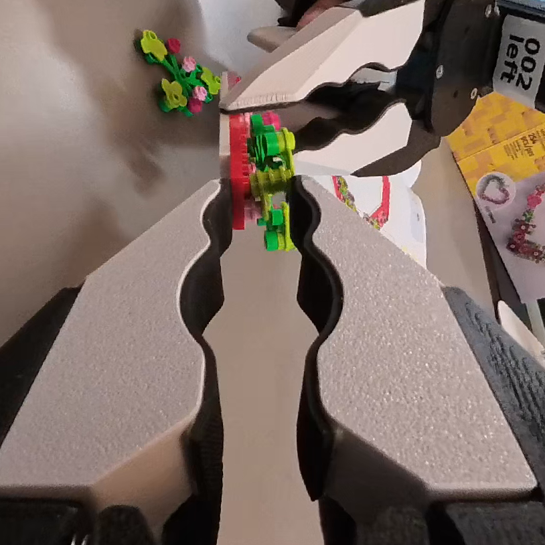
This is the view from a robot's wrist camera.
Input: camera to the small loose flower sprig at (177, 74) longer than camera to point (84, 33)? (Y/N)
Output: Y
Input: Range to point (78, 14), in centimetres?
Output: 21.6 centimetres or so.
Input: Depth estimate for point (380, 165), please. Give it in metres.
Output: Roughly 0.247 metres.
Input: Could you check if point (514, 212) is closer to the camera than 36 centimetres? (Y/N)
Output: N
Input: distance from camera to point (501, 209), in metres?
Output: The depth is 0.642 metres.
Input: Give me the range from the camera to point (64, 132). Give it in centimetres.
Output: I'd estimate 19.1 centimetres.
